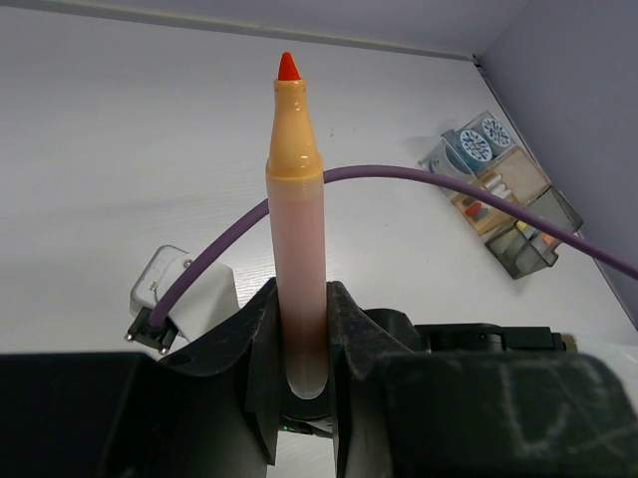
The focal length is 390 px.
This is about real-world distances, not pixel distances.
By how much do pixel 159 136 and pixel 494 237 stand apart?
487 mm

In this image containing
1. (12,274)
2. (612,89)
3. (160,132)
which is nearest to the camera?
(12,274)

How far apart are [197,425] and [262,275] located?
387mm

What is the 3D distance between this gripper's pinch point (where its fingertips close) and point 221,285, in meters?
0.085

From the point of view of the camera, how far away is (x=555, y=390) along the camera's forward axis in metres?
0.034

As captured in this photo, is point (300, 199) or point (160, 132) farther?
point (160, 132)

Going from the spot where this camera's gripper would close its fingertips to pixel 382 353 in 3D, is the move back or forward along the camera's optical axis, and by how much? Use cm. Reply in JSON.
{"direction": "back", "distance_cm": 6.9}

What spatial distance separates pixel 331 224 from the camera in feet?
1.632

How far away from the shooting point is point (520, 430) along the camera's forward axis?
0.101 ft

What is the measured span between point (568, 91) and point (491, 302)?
495 mm

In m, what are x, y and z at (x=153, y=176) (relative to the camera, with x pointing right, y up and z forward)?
(-0.184, 0.074, 0.424)

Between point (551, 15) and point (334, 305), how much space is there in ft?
3.014

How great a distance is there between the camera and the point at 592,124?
0.732 meters

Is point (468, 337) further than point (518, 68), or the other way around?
point (518, 68)

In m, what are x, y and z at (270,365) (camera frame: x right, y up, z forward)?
(-0.009, -0.022, 0.072)

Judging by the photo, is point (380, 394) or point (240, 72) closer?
point (380, 394)

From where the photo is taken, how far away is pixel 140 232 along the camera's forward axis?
392 mm

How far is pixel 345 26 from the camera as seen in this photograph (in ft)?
2.214

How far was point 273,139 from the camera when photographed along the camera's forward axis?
9.4cm

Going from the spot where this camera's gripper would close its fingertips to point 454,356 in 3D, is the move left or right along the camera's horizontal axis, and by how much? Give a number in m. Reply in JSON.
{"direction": "right", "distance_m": 0.018}

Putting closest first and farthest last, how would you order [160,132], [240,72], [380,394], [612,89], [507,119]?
1. [380,394]
2. [160,132]
3. [240,72]
4. [612,89]
5. [507,119]

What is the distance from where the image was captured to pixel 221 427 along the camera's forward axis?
53 mm

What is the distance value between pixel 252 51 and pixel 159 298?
49.0cm

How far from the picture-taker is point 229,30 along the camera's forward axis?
0.574 metres

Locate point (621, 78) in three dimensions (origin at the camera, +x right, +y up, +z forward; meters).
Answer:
(0.530, 0.295, 0.683)

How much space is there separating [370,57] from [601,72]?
426 mm

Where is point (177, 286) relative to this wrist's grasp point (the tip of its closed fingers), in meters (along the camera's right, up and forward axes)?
(-0.064, -0.004, 0.040)
